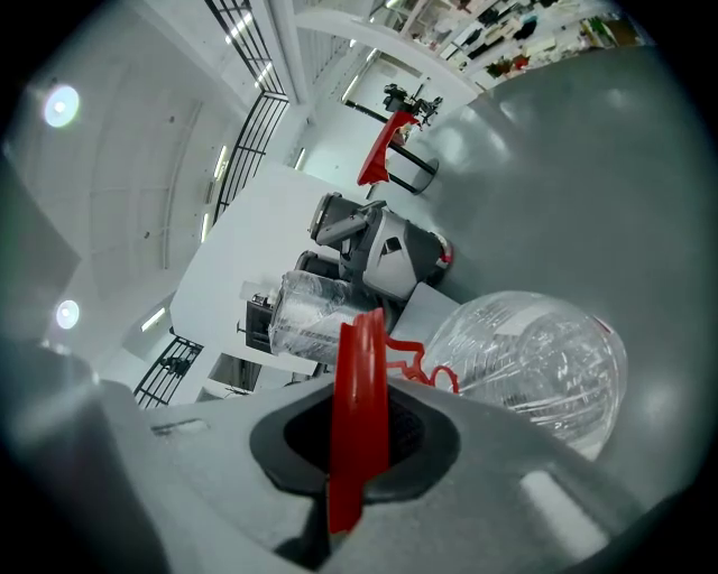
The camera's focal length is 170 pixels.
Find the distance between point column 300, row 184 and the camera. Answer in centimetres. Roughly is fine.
213
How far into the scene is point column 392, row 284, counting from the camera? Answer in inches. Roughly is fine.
46
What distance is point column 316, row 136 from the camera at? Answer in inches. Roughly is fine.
149
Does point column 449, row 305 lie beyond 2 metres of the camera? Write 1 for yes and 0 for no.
0
